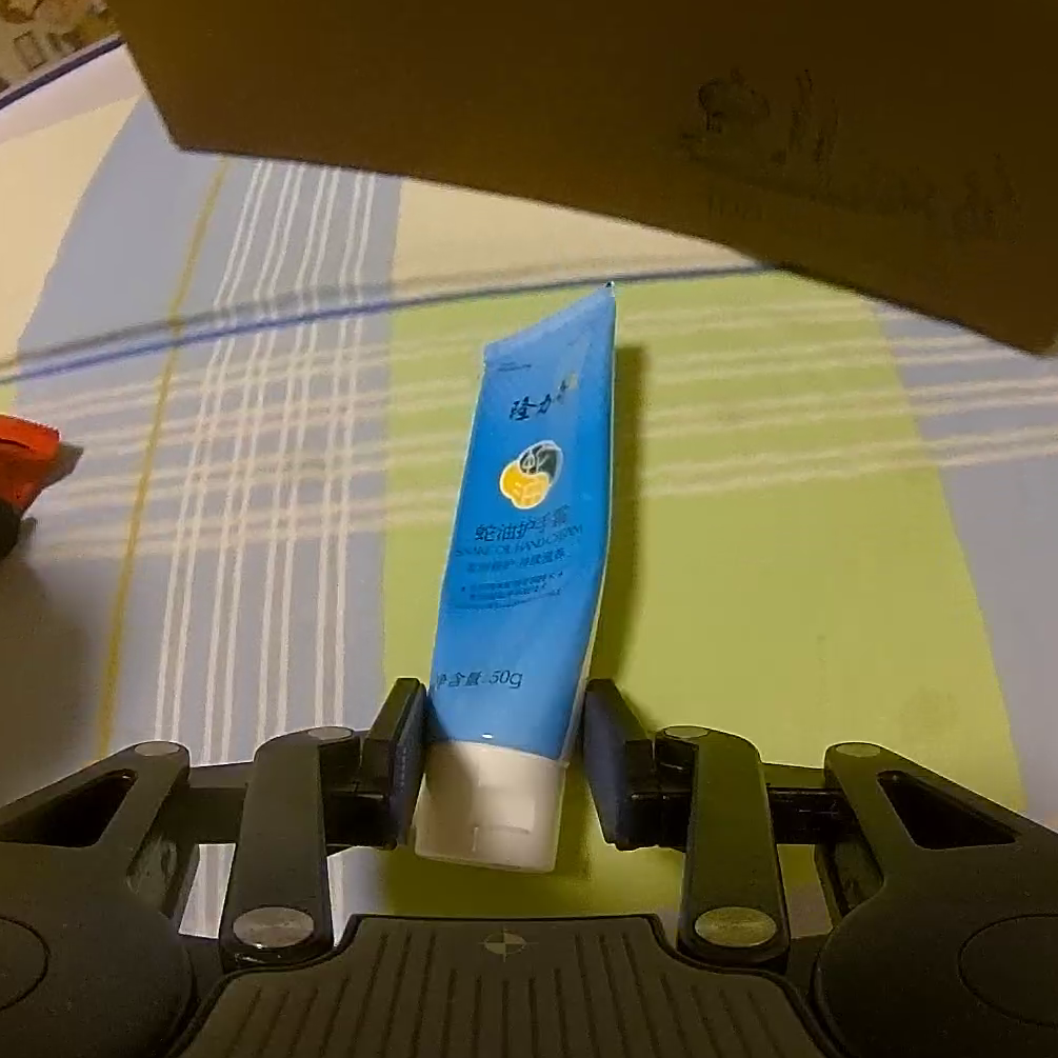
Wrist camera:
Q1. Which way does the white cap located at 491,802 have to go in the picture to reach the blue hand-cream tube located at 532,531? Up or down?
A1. up

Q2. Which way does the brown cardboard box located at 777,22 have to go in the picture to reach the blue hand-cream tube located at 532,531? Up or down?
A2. down

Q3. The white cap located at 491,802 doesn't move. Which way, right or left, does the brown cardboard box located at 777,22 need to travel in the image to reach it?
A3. left

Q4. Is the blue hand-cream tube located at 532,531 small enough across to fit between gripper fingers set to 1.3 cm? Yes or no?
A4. no

